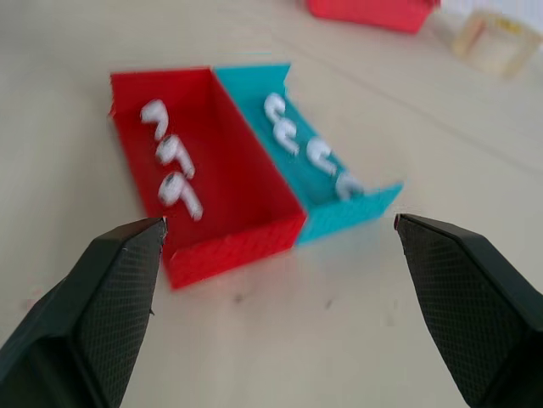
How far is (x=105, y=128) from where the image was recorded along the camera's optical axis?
0.249 m

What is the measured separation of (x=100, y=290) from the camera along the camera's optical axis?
0.062 m

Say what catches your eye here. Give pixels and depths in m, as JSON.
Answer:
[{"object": "tray", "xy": [245, 170], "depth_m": 0.244}]

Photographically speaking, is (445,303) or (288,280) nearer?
(445,303)

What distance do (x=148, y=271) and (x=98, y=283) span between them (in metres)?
0.024

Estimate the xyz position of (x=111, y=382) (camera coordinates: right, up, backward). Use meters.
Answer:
(-0.031, -0.035, -0.065)

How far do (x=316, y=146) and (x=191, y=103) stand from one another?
107mm

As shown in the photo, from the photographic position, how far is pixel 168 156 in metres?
0.231

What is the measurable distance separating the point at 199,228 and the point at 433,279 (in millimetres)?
149

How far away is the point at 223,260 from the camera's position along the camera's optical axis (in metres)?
0.180

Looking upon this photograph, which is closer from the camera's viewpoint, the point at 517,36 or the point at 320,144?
the point at 320,144

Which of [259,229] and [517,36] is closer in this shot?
[259,229]

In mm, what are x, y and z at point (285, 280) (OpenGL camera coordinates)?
(11, -45, -195)

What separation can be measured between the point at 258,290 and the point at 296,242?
39 millimetres

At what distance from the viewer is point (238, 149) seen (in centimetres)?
24.9

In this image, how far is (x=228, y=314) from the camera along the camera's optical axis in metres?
0.176

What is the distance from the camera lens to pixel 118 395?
0.222 feet

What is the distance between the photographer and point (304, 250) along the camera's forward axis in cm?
21.0
